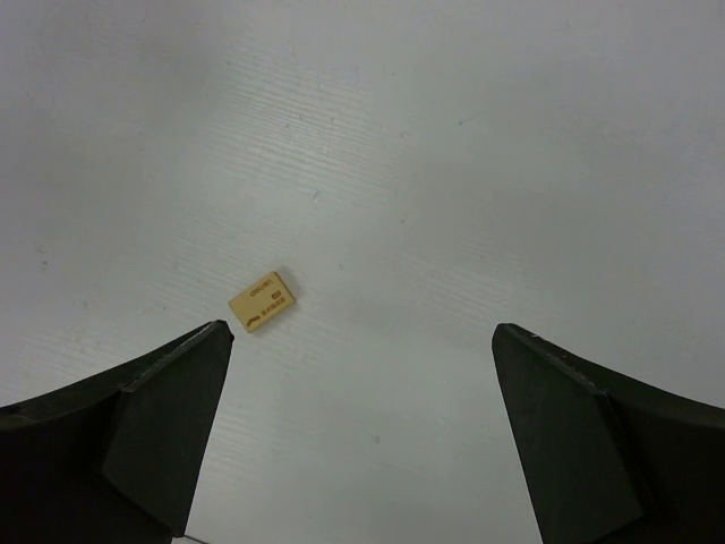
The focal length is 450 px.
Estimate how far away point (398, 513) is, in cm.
25.8
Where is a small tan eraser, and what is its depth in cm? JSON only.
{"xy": [267, 297], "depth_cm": 25.4}
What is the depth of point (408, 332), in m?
0.262
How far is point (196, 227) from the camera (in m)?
0.266
